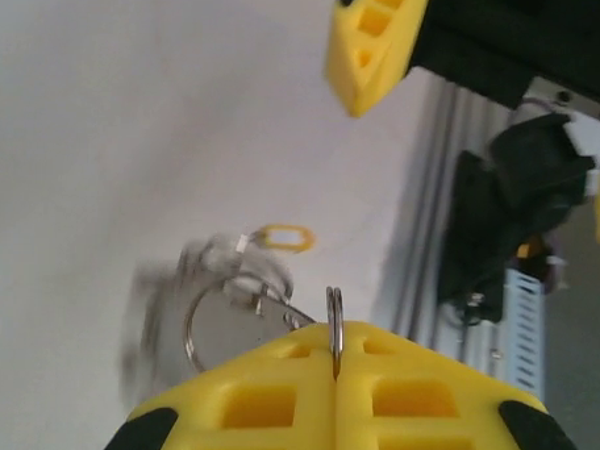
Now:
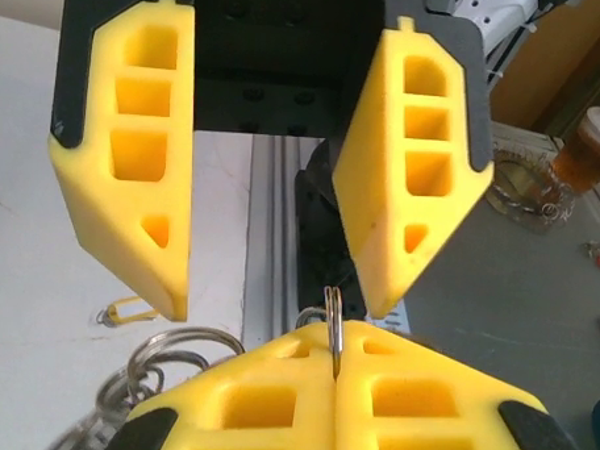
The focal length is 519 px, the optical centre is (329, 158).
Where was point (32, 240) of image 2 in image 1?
[207, 142]
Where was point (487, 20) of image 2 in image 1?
out of view
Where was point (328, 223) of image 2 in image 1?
[490, 214]
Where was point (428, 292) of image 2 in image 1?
[568, 319]
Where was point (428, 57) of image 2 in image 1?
moved
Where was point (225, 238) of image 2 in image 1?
[379, 197]
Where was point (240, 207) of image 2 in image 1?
[398, 169]
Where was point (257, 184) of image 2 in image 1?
[418, 152]
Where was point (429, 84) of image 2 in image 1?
moved
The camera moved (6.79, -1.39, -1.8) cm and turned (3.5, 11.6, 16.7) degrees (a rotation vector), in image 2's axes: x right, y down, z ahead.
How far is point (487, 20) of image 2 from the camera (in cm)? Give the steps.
Same point in image 1: out of view, so can't triangulate
Estimated depth ≈ 44.1 cm
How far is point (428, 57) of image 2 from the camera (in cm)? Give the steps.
Same point in image 1: it moved, so can't triangulate
Estimated depth ≈ 12.3 cm
